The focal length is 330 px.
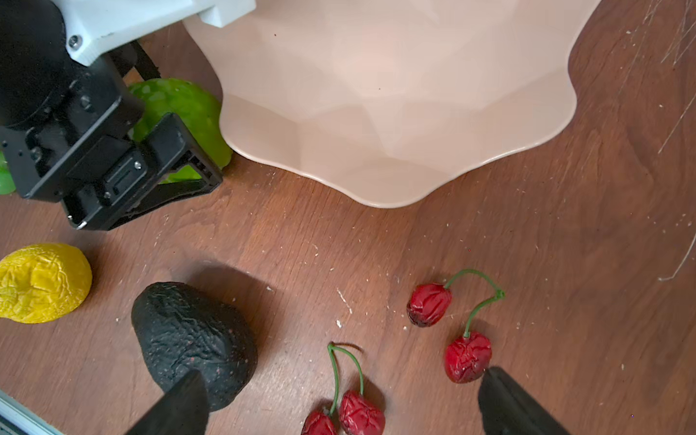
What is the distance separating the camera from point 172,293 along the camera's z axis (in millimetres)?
216

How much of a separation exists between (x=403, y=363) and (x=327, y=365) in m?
0.053

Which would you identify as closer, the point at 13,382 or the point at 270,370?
the point at 270,370

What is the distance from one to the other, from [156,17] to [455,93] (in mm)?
184

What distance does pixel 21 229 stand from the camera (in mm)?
277

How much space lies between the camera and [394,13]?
0.248 meters

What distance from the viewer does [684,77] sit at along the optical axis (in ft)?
0.752

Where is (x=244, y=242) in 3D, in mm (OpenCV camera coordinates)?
(-81, 18, 253)

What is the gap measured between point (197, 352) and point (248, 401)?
7.0 centimetres

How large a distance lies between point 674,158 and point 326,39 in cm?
26.1

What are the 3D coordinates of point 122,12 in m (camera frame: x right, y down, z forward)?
(-0.097, -0.083, 0.136)

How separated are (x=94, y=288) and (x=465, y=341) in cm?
28.5

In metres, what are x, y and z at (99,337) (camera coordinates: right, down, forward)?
(-0.196, 0.088, 0.260)

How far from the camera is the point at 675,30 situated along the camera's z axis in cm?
23.3

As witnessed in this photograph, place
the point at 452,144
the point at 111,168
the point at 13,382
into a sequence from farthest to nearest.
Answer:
the point at 13,382, the point at 452,144, the point at 111,168

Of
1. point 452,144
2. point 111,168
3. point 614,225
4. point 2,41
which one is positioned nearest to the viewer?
point 2,41

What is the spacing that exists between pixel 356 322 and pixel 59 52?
0.703ft

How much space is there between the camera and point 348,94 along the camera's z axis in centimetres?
24.7

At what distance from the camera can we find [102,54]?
0.459ft

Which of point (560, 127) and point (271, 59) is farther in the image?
point (271, 59)

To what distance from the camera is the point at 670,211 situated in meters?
0.222

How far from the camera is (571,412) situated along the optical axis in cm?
21.8

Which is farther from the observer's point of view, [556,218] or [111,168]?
[556,218]
